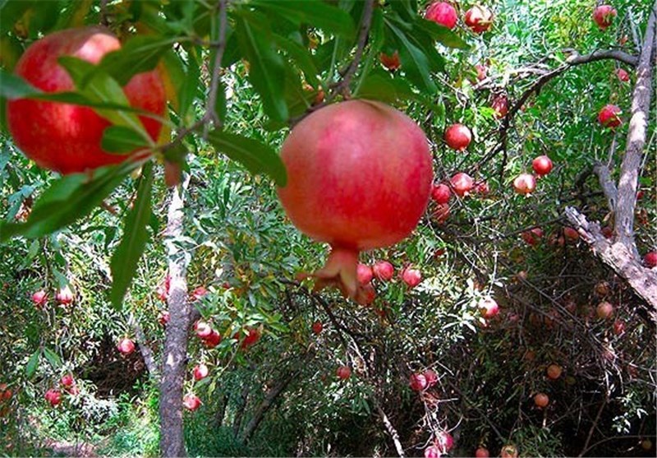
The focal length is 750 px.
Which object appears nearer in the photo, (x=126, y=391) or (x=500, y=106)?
(x=500, y=106)

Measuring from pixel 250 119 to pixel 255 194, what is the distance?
0.95 feet

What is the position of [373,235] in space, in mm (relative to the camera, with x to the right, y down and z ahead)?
(34, 5, 574)

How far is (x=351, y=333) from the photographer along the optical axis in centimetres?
349

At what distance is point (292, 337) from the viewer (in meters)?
3.62

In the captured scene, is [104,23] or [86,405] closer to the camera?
[104,23]

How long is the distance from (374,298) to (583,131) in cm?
142

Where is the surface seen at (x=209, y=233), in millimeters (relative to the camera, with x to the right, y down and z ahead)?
(-388, 16, 2441)

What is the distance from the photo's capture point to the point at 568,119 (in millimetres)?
3676

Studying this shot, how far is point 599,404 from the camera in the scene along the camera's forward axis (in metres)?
4.43

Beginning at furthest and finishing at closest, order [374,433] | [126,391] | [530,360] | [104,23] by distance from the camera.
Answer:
[126,391] > [374,433] > [530,360] > [104,23]

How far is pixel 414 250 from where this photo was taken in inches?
107

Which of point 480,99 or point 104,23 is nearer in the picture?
point 104,23

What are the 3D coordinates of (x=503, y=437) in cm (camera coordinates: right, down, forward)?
(99, 118, 425)

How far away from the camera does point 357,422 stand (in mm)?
5273

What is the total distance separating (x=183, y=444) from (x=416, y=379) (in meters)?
1.16

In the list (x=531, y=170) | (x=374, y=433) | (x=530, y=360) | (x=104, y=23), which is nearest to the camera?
(x=104, y=23)

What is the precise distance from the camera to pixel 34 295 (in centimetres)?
298

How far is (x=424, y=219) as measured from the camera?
282 centimetres

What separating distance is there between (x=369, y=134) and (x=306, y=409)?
191 inches

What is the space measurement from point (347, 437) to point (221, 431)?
960mm

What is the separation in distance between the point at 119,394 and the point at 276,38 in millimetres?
7274

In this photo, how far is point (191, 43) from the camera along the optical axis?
716 millimetres
